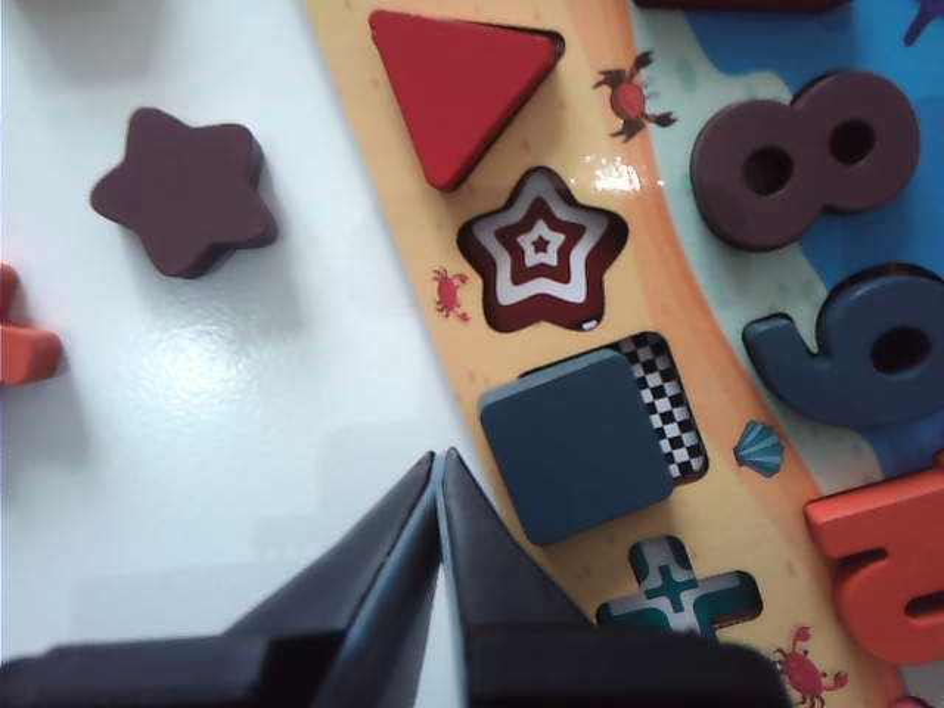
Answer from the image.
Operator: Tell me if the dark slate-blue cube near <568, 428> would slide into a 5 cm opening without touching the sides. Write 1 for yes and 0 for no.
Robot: 1
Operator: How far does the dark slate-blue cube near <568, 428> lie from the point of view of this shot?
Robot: 14 cm
